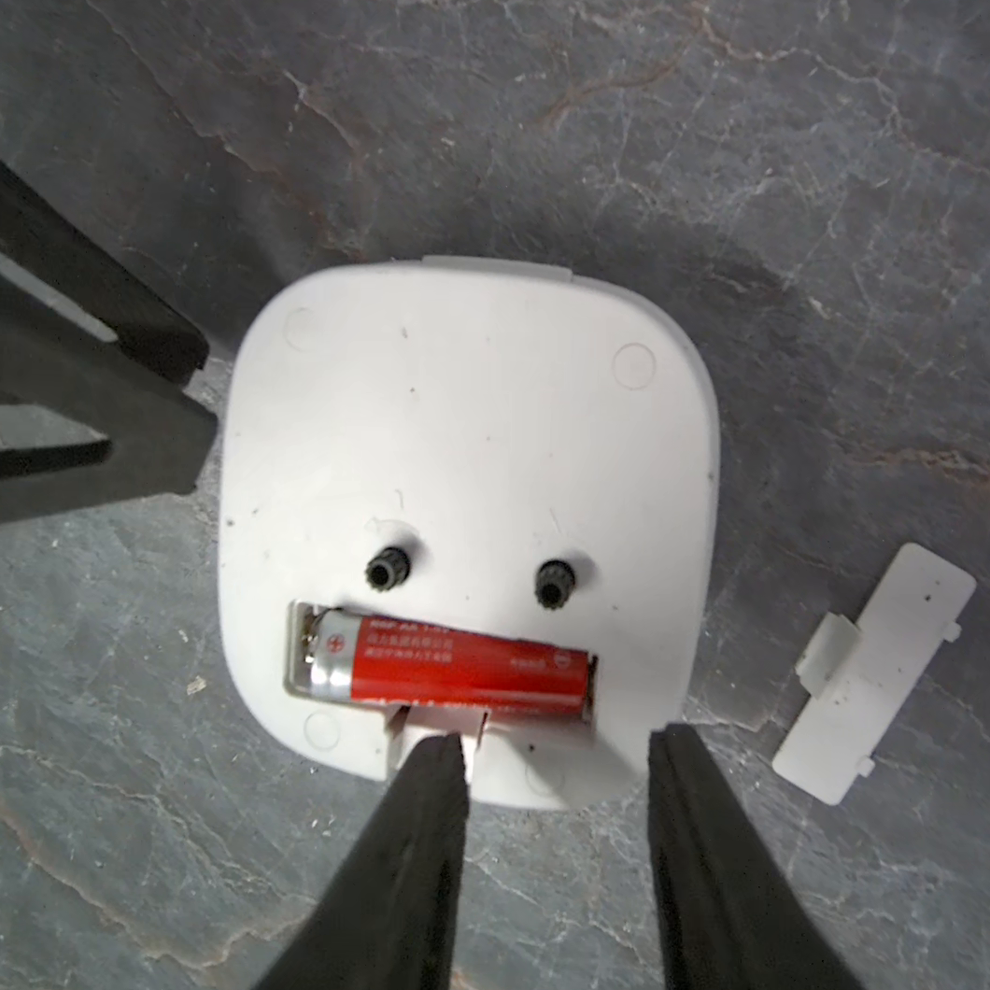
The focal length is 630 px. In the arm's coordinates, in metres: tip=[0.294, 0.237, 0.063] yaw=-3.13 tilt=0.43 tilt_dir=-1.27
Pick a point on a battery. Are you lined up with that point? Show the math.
Battery: at (367, 659)
Where the gripper would land: (574, 714)
Error right in the image: about -0.038 m
Error up in the image: about 0.009 m
Image right, in the arm's axes = (cos(yaw), sin(yaw)) = (cos(-3.13), sin(-3.13)) = (-1.000, -0.012)
Image up, in the arm's axes = (-sin(yaw), cos(yaw)) = (0.012, -1.000)
Move = error right * image right + error up * image up = -0.038 * (-1.000, -0.012) + 0.009 * (0.012, -1.000) = (0.038, -0.009) m
Target = tip + move = (0.294, 0.237) + (0.038, -0.009) = (0.332, 0.228) m
Distance to move = sqrt(0.038^2 + (-0.009)^2) = 0.039 m
Lined up (within 0.02 m)? 0.039 >= 0.02, so no
